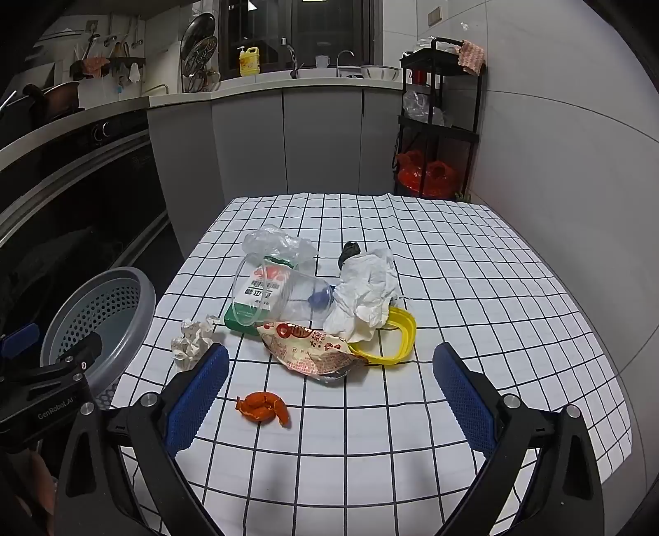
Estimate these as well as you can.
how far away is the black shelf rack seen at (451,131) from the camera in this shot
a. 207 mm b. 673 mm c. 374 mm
b
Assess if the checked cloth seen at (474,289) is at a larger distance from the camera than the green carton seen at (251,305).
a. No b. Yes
b
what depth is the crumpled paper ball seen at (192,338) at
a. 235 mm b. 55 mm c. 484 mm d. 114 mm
a
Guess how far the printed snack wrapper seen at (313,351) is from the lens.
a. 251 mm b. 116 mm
a
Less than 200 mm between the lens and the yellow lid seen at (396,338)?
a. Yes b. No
b
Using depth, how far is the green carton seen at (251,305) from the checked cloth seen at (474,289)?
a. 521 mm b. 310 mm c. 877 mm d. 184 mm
b
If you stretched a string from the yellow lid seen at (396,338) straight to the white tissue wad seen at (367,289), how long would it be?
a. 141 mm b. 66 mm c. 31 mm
b
